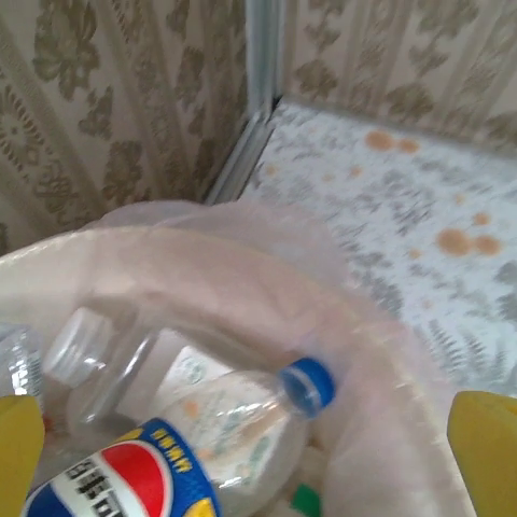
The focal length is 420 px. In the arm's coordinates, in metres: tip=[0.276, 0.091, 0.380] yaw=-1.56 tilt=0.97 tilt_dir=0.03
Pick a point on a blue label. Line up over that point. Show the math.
Blue label: at (150, 474)
Spot straight below the gripper: (251, 463)
Error right in the image ≈ -0.039 m
Error up in the image ≈ -0.010 m
Image right, in the arm's axes = (cos(yaw), sin(yaw)) = (cos(-1.56), sin(-1.56)) = (0.011, -1.000)
Image up, in the arm's axes = (-sin(yaw), cos(yaw)) = (1.000, 0.011)
Move = error right * image right + error up * image up = -0.039 * (0.011, -1.000) + (-0.010) * (1.000, 0.011) = (-0.010, 0.039) m
Goal = tip + move = (0.276, 0.091) + (-0.010, 0.039) = (0.266, 0.130) m
Distance to move = sqrt((-0.010)^2 + 0.039^2) = 0.040 m
Already lined up (within 0.02 m)? 0.040 >= 0.02, so no
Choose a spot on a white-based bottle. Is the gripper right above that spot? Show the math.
White-based bottle: at (222, 449)
Spot straight below the gripper: (251, 463)
Error right in the image ≈ -0.016 m
Error up in the image ≈ 0.006 m
Image right, in the arm's axes = (cos(yaw), sin(yaw)) = (cos(-1.56), sin(-1.56)) = (0.011, -1.000)
Image up, in the arm's axes = (-sin(yaw), cos(yaw)) = (1.000, 0.011)
Move = error right * image right + error up * image up = -0.016 * (0.011, -1.000) + 0.006 * (1.000, 0.011) = (0.006, 0.016) m
Goal = tip + move = (0.276, 0.091) + (0.006, 0.016) = (0.282, 0.107) m
Distance to move = sqrt(0.006^2 + 0.016^2) = 0.017 m
Lined up (within 0.02 m)? 0.017 < 0.02, so yes
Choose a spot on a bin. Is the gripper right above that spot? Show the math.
Bin: at (391, 467)
Spot straight below the gripper: (251, 463)
Error right in the image ≈ 0.061 m
Error up in the image ≈ -0.008 m
Image right, in the arm's axes = (cos(yaw), sin(yaw)) = (cos(-1.56), sin(-1.56)) = (0.011, -1.000)
Image up, in the arm's axes = (-sin(yaw), cos(yaw)) = (1.000, 0.011)
Move = error right * image right + error up * image up = 0.061 * (0.011, -1.000) + (-0.008) * (1.000, 0.011) = (-0.007, -0.061) m
Goal = tip + move = (0.276, 0.091) + (-0.007, -0.061) = (0.269, 0.030) m
Distance to move = sqrt((-0.007)^2 + (-0.061)^2) = 0.061 m
Lined up (within 0.02 m)? 0.061 >= 0.02, so no
